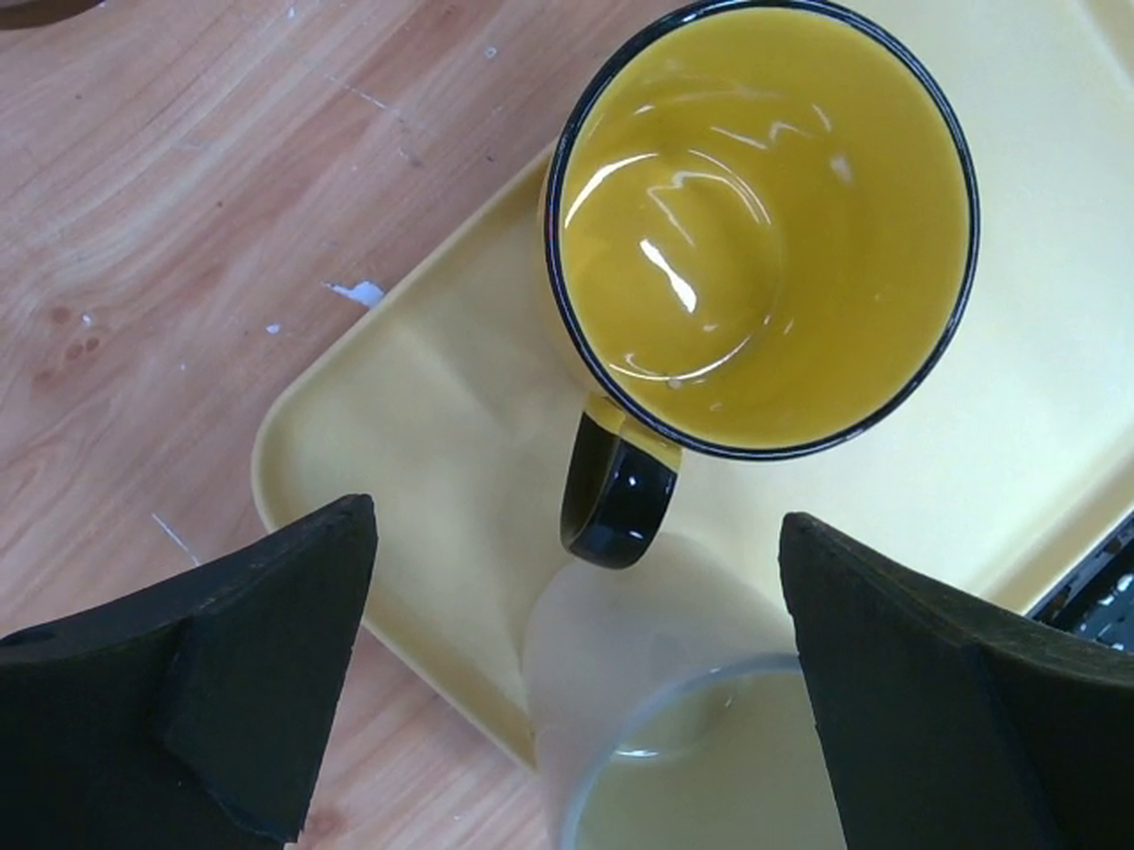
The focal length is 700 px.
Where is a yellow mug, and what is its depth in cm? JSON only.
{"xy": [762, 211], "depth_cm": 20.9}
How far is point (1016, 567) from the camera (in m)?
0.248
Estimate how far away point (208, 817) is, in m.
0.085
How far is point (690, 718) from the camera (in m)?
0.229
